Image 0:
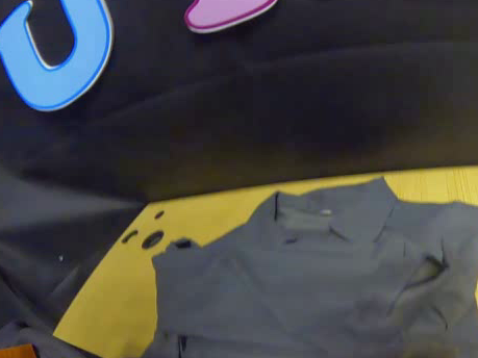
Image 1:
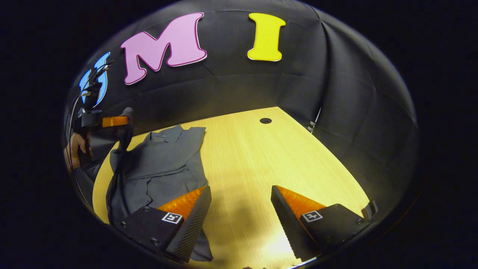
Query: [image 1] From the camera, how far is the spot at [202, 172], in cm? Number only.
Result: 31
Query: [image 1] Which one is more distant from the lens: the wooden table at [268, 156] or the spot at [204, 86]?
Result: spot at [204, 86]
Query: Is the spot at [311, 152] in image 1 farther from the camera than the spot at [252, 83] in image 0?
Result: No
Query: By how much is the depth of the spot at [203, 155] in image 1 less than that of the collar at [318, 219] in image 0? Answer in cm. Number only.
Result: 7
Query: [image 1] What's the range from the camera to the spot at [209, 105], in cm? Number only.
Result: 54
